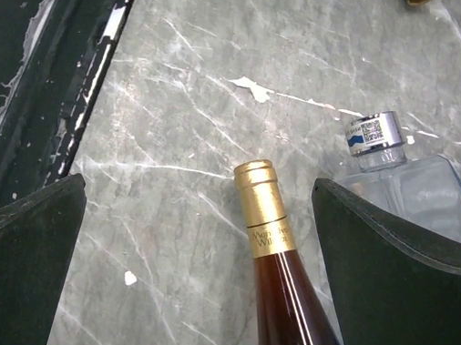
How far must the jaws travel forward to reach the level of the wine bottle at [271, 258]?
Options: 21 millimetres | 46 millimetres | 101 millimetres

21 millimetres

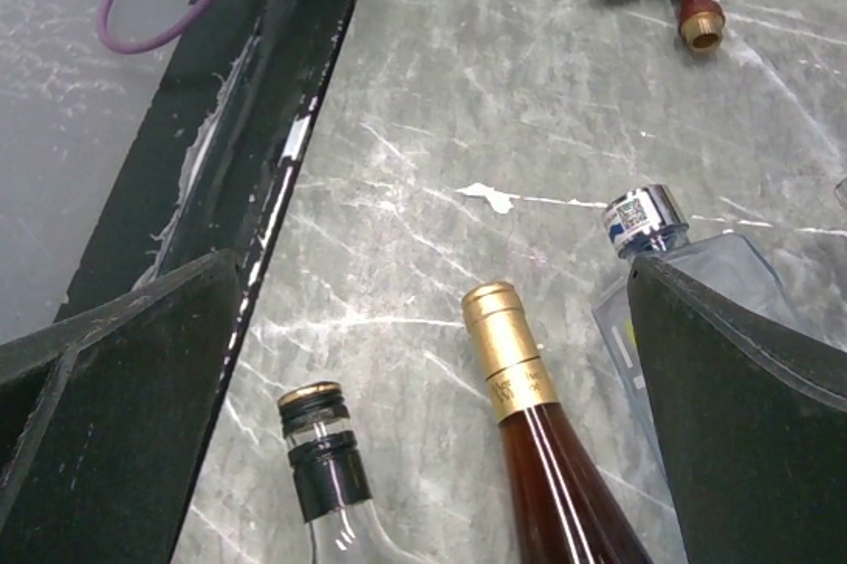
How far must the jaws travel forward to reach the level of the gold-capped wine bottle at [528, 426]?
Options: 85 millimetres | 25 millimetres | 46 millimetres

25 millimetres

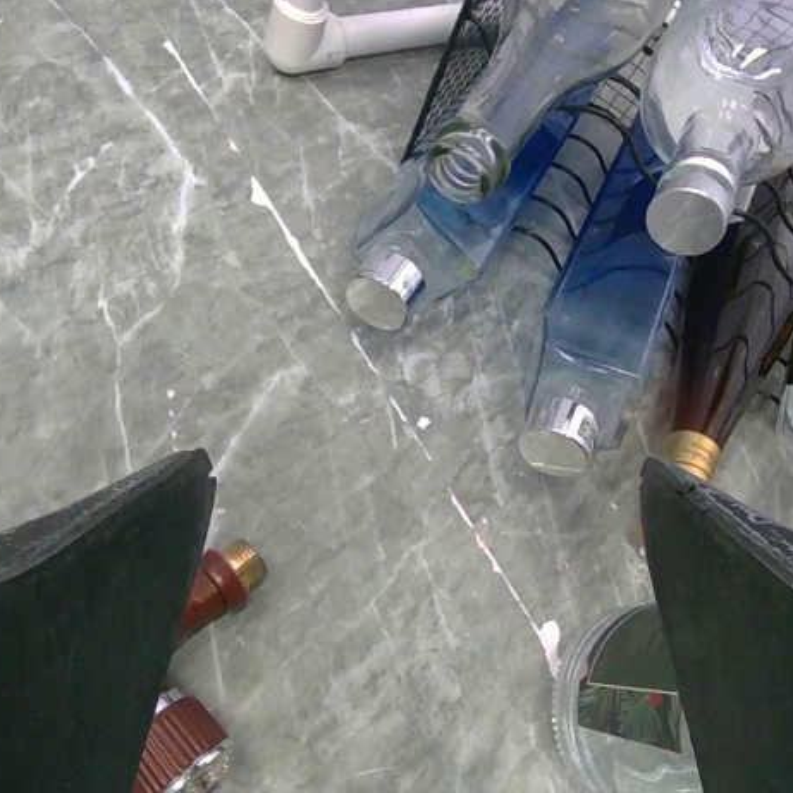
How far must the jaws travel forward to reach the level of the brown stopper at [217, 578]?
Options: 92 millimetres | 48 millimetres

48 millimetres

